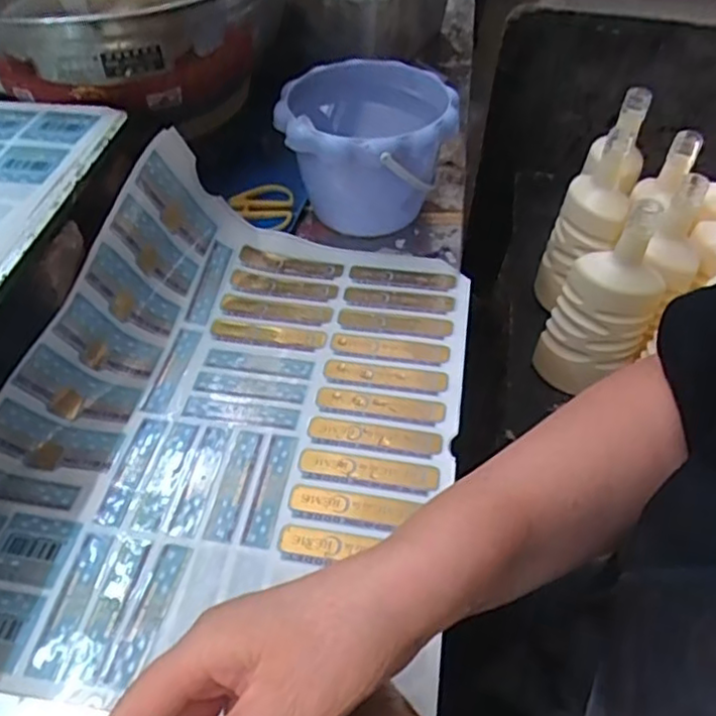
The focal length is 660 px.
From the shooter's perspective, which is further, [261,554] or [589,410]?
[261,554]

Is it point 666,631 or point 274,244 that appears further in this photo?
point 274,244

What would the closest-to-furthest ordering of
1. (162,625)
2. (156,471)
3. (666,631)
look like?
(666,631), (162,625), (156,471)

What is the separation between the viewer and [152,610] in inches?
15.30

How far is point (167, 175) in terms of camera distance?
20.43 inches

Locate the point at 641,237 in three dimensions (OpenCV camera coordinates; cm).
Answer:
(29.7, -12.6, 69.4)

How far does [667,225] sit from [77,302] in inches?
24.30

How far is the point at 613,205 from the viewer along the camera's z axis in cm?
83.2

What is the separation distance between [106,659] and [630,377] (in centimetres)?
32.9

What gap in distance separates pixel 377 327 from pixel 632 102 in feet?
1.845

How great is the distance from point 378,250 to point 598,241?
1.214 ft

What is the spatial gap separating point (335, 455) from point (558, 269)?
21.85 inches

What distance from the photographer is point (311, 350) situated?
0.529 meters

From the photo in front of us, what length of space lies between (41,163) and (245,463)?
0.251 m

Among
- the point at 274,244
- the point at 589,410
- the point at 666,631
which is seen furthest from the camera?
the point at 274,244

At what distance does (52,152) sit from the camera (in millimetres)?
468

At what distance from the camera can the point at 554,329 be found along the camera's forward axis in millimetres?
812

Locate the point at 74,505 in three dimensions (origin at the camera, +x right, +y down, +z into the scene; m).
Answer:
(-0.185, 0.096, 0.431)

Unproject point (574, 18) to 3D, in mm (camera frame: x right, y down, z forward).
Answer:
(376, -589, 1152)

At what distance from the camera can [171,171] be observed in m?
0.522

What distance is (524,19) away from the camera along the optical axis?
3.839 ft

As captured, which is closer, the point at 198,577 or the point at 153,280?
the point at 198,577

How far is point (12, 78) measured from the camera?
0.504 m
